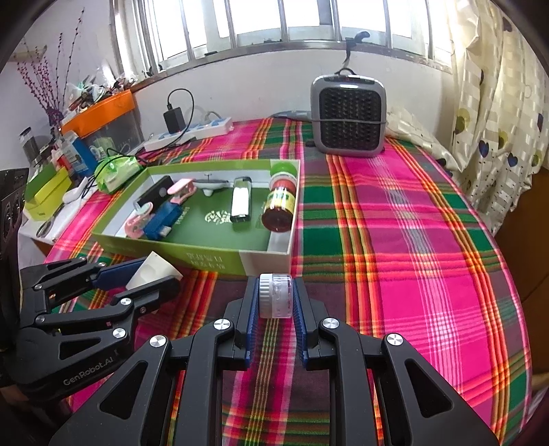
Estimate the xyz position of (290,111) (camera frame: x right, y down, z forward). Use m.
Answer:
(0.044, -0.298, 0.472)

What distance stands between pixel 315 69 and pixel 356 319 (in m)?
0.55

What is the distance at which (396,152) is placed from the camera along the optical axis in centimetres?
31.7

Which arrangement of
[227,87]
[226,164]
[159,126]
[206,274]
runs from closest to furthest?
[206,274]
[226,164]
[227,87]
[159,126]

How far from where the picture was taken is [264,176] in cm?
26.5

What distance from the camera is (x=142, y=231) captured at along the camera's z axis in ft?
0.72

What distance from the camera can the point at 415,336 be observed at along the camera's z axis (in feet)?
0.39

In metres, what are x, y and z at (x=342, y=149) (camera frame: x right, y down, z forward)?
(0.106, -0.124, 0.295)

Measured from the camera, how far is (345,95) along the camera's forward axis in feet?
0.79

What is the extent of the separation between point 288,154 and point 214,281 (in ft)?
0.77

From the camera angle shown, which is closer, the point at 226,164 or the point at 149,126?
the point at 226,164

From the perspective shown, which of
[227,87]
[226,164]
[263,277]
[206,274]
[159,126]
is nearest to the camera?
[263,277]

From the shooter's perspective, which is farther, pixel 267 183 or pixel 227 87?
pixel 227 87

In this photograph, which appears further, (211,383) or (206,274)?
(206,274)

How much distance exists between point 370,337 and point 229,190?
0.24 m

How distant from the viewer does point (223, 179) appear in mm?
275

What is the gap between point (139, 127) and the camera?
574 millimetres

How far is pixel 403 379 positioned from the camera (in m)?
0.04

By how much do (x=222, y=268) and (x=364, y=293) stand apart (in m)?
0.12

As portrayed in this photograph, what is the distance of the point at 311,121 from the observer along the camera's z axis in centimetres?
44.9

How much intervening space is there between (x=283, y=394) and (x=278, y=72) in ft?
2.00

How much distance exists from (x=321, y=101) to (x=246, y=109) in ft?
1.11

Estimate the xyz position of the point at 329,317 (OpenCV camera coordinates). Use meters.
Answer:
(0.024, 0.037, 0.081)
